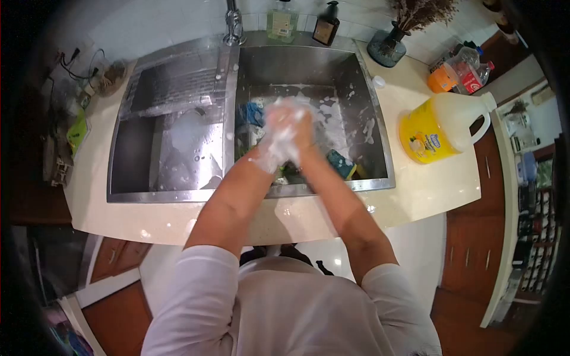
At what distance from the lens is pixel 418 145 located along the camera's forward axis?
14.08 inches

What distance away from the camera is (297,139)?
0.310 metres

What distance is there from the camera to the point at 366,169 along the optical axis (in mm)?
553

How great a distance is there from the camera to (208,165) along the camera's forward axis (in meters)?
0.569

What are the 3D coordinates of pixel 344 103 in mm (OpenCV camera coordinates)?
(203, -271, 590)

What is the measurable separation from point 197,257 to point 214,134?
507 mm

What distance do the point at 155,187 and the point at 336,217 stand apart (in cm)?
60.1

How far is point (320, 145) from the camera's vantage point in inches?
23.75

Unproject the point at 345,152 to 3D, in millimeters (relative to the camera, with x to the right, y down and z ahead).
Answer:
(199, -94, 604)

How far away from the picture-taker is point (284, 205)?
37.5 cm

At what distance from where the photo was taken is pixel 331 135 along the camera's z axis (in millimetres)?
606

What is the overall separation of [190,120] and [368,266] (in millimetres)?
692

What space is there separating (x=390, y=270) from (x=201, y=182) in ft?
1.859

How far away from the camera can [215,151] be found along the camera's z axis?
58.0 cm

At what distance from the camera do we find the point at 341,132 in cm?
61.5

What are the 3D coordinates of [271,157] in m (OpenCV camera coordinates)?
(-0.027, -0.038, 0.315)
